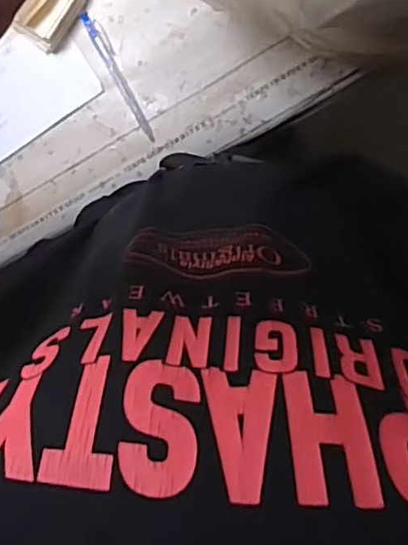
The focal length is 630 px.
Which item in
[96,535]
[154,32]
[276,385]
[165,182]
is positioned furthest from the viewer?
[154,32]

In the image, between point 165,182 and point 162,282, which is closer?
point 162,282

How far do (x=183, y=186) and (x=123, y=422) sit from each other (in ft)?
0.837

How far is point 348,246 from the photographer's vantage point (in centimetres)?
43.7

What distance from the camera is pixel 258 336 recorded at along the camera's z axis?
322 millimetres

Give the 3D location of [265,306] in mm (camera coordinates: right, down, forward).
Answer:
(32, 17, 343)

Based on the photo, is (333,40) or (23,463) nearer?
(23,463)

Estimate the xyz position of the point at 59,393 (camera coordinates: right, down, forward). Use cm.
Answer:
(-6.6, 5.4, 29.0)

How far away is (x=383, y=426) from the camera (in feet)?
0.937

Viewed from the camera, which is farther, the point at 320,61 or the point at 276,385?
the point at 320,61

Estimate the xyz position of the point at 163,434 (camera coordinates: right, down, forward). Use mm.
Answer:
(-17, 66, 270)

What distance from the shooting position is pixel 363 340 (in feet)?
1.103

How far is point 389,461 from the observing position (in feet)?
0.889

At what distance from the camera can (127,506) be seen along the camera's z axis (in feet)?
0.810

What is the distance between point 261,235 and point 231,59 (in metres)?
0.273

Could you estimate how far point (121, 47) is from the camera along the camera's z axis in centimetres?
60.1

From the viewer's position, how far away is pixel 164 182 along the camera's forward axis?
501 mm

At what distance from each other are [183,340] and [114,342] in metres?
0.034

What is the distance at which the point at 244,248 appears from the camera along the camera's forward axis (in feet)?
1.273

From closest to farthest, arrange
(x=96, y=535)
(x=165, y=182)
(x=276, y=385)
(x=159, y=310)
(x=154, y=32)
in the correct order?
(x=96, y=535)
(x=276, y=385)
(x=159, y=310)
(x=165, y=182)
(x=154, y=32)

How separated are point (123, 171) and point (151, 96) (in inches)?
3.13

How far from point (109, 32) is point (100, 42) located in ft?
0.041

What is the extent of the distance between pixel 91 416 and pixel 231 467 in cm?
6.3
